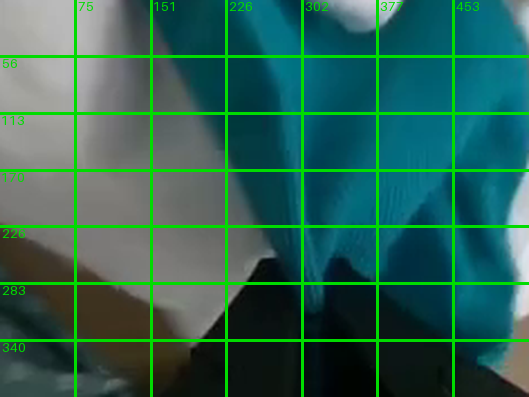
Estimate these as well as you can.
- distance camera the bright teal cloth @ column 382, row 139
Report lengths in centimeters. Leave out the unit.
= 12.4
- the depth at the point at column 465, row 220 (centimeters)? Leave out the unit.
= 13.9
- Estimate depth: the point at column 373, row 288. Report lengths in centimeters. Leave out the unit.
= 9.4
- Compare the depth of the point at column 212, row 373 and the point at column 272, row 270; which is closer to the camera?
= point at column 212, row 373
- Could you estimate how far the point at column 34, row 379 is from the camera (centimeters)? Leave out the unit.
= 16.5
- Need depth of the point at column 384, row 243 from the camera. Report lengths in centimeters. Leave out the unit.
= 12.4
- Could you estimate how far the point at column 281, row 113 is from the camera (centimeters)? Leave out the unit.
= 11.6
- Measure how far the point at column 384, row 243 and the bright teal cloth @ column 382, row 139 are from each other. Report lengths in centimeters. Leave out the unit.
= 1.7
